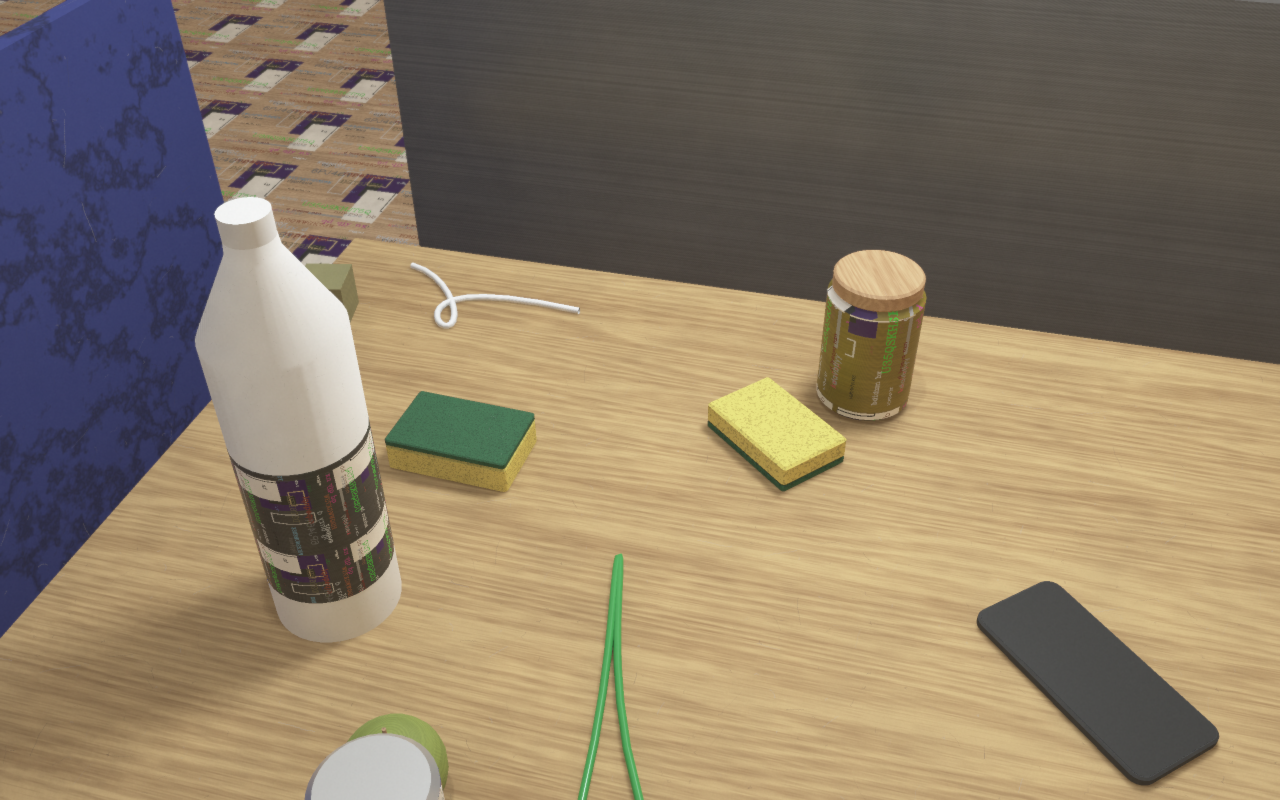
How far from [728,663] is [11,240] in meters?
0.686

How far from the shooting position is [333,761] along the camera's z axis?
22.57 inches

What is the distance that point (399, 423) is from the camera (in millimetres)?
922

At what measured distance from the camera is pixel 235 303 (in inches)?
25.01

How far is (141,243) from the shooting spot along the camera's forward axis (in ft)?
3.669

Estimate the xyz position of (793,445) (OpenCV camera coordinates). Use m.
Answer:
(0.121, 0.036, 0.906)

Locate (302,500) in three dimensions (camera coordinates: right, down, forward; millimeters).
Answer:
(-207, 62, 704)

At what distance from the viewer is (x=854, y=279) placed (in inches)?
35.74

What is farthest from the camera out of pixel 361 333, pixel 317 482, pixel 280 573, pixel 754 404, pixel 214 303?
pixel 361 333

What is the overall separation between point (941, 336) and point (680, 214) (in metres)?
0.352

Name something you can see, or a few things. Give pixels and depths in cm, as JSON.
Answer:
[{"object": "sponge", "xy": [462, 440], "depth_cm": 90.5}, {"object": "phone", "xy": [1098, 682], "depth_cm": 74.7}]

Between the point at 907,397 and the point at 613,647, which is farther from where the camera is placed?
the point at 907,397

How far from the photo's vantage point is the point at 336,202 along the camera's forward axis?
2.604 m

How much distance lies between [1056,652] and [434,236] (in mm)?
893

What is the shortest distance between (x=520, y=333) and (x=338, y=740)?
1.479 feet

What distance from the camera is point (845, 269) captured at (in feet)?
3.017

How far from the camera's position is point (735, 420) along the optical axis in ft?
3.054

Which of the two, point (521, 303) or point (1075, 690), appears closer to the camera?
point (1075, 690)
